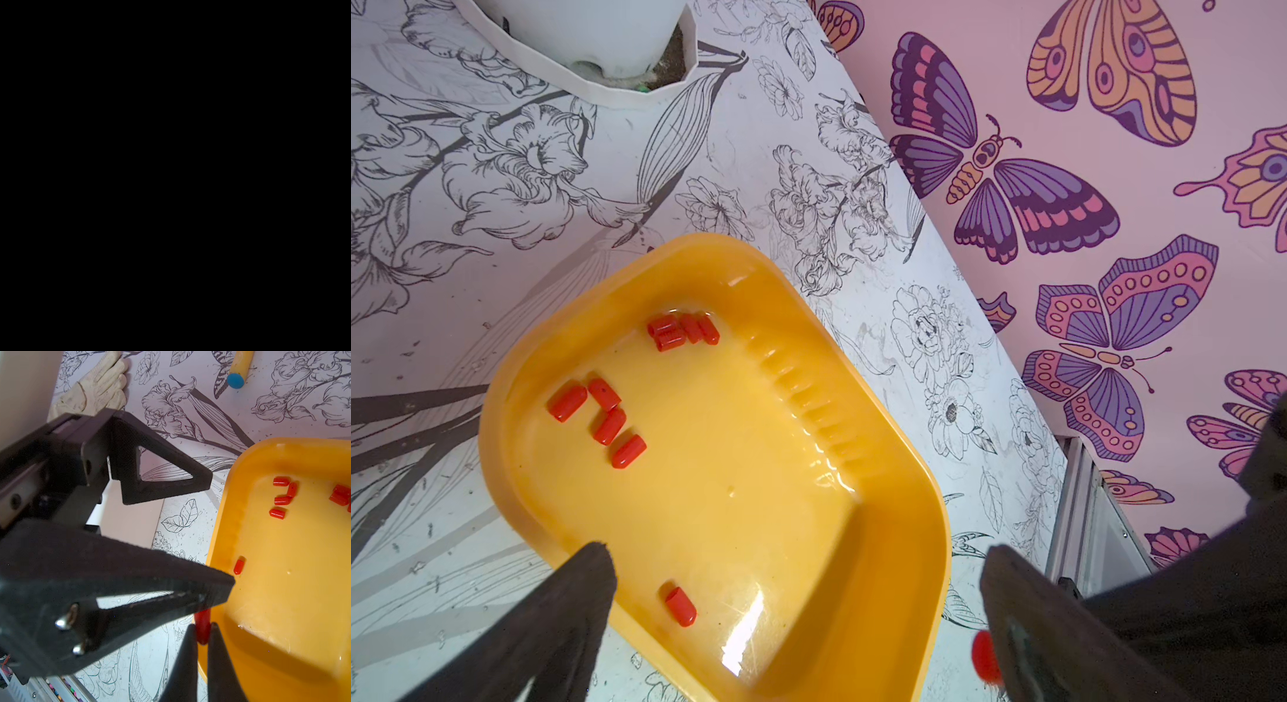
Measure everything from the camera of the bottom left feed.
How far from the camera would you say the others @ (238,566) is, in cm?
Roughly 24.7 cm
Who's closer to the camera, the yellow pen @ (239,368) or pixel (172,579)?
Pixel (172,579)
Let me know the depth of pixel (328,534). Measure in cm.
Roughly 20.4 cm
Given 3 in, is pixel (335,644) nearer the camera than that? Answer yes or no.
No
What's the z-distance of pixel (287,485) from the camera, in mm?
Roughly 228 mm
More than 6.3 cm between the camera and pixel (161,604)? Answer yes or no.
Yes
